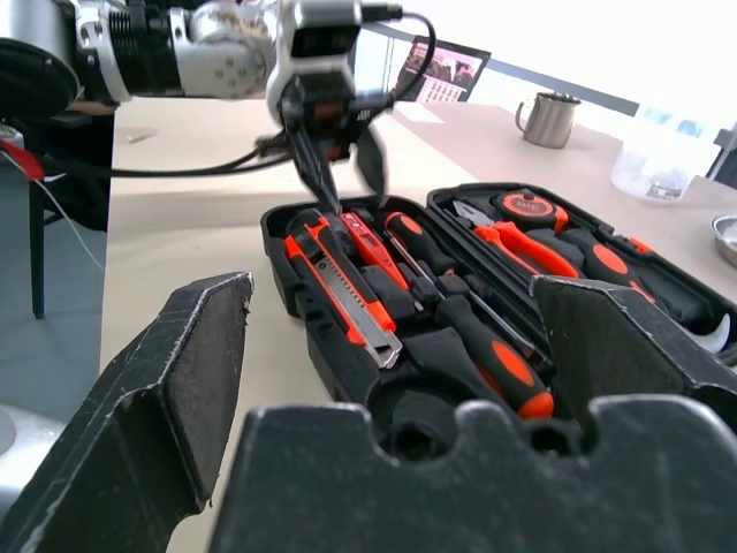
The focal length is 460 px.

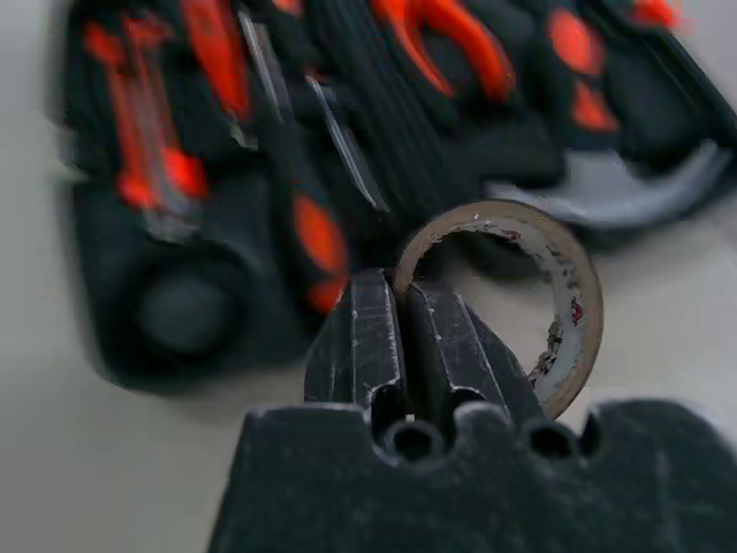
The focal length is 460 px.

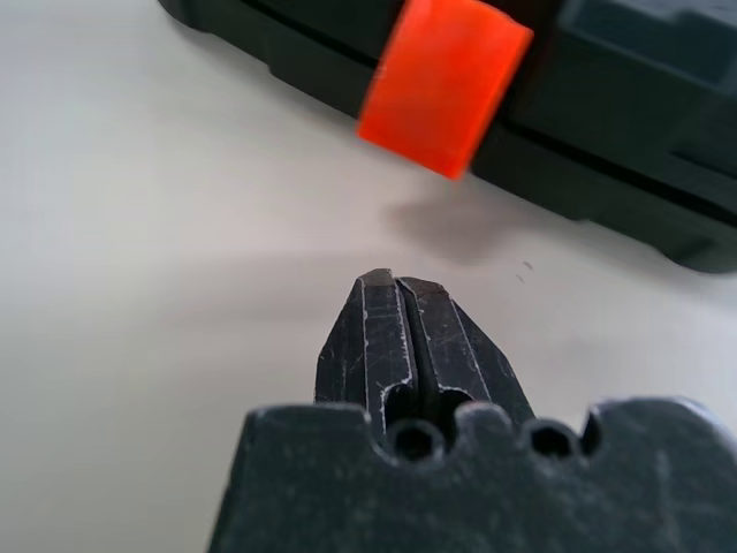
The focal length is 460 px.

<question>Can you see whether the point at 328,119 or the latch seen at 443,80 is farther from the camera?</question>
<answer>The point at 328,119</answer>
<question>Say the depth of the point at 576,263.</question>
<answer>5.5 inches</answer>
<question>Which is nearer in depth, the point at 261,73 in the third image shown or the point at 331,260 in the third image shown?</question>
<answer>The point at 331,260 in the third image shown</answer>
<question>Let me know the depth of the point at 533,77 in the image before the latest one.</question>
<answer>8.5 inches</answer>
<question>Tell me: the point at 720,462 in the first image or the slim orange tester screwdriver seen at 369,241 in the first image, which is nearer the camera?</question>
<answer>The point at 720,462 in the first image</answer>
